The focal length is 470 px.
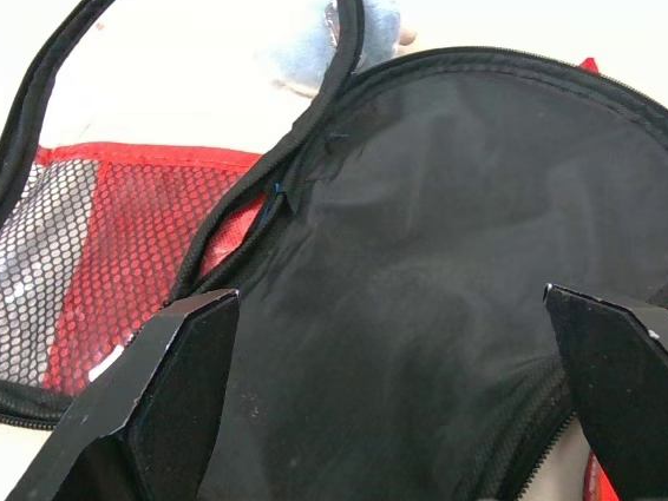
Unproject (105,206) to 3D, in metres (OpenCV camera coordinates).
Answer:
(-0.101, -0.019, 0.206)

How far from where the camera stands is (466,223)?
17.4cm

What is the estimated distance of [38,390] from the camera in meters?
0.156

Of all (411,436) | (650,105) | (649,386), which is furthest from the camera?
(650,105)

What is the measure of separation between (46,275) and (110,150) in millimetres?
68

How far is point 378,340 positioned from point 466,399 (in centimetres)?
3.2

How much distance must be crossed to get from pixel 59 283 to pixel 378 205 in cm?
12.9

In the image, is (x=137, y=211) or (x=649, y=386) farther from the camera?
(x=137, y=211)

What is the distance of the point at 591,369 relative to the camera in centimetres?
8.4

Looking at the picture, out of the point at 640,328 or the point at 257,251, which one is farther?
the point at 257,251

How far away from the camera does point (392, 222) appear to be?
6.99 inches

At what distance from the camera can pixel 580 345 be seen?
8.8 centimetres

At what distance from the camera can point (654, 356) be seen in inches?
2.69

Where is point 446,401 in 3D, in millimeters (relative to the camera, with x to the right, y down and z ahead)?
(33, 44, 136)

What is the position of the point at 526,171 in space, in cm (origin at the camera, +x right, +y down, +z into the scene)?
(7.6, -3.1, 18.3)

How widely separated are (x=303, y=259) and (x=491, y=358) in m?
0.071

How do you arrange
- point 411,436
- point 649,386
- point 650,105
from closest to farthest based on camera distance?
1. point 649,386
2. point 411,436
3. point 650,105

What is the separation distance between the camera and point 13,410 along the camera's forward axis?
6.04 inches

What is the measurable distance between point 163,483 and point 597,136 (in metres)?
0.198

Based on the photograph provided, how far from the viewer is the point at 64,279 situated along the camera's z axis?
0.183m

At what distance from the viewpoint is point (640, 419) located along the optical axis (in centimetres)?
7.1

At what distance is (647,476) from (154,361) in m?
0.076

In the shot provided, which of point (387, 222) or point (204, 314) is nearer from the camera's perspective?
point (204, 314)
